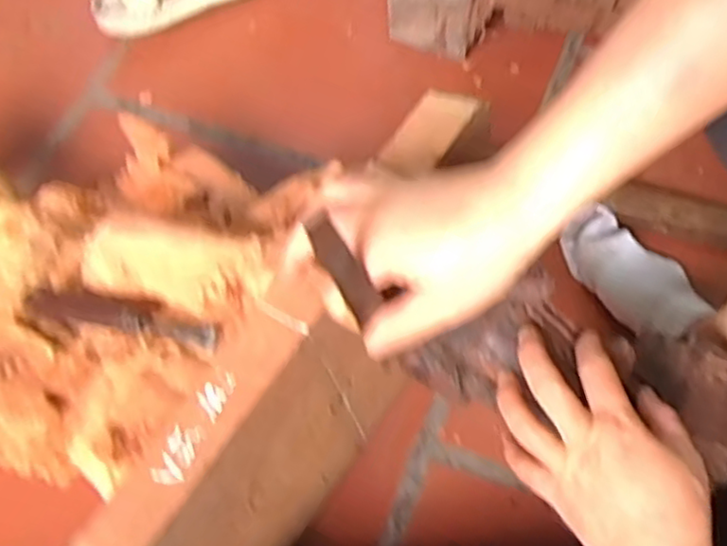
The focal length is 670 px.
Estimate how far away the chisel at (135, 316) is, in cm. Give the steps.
Edges: (25, 298), (220, 333)
Actual size ≈ 14.6 cm
Size in pixels = √((220 − 25)² + (333 − 298)²) = 198 px
Distance from the camera = focal length × actual size ÷ size in pixels = 670 × 14.6 ÷ 198 = 49.4 cm
